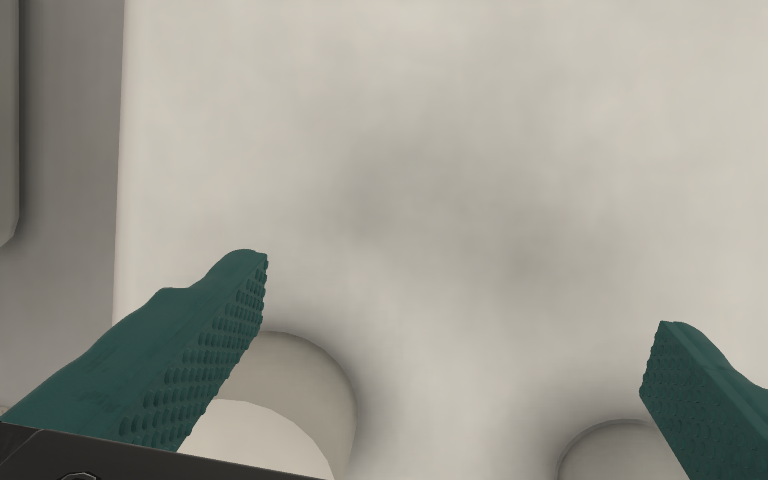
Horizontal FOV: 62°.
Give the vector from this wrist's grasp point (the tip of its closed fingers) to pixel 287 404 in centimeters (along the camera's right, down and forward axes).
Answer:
(-5.4, 3.4, 4.5)

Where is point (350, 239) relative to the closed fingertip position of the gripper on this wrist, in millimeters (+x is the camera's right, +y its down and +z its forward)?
(-34, -24, 82)

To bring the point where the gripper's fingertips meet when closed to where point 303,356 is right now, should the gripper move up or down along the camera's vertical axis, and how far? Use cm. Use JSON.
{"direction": "down", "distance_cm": 2.4}

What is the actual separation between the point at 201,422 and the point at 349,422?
6.6 centimetres

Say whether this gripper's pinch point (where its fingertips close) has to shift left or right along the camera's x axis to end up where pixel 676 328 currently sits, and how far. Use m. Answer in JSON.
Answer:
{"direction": "right", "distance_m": 0.059}

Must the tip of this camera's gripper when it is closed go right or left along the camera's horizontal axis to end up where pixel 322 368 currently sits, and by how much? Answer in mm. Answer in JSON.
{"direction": "left", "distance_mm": 46}

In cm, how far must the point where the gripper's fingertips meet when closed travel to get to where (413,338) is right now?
9.3

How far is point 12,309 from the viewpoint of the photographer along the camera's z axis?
3.968 ft

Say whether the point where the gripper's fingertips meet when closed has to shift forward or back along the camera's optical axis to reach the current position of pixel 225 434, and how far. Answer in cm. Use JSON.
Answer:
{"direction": "forward", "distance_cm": 3.5}

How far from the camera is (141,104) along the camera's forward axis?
0.257m

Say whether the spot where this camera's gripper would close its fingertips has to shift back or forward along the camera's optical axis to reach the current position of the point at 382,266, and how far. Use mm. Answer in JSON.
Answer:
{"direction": "forward", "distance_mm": 84}

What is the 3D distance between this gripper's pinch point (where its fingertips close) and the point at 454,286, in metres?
0.084

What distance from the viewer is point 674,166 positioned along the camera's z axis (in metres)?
0.247

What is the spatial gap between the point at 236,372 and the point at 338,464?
5.1 centimetres

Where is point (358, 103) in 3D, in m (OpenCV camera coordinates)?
(-0.010, -0.053, 0.250)

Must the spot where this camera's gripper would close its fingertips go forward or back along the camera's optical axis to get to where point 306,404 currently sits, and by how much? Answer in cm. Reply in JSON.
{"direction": "forward", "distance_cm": 5.2}

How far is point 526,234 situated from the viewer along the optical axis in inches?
10.16

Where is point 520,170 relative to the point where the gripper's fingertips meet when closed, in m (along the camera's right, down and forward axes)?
(0.034, -0.052, 0.069)

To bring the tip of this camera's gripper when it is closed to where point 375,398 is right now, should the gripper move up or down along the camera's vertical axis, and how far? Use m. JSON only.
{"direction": "down", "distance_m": 0.046}

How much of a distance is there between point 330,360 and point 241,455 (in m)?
0.065
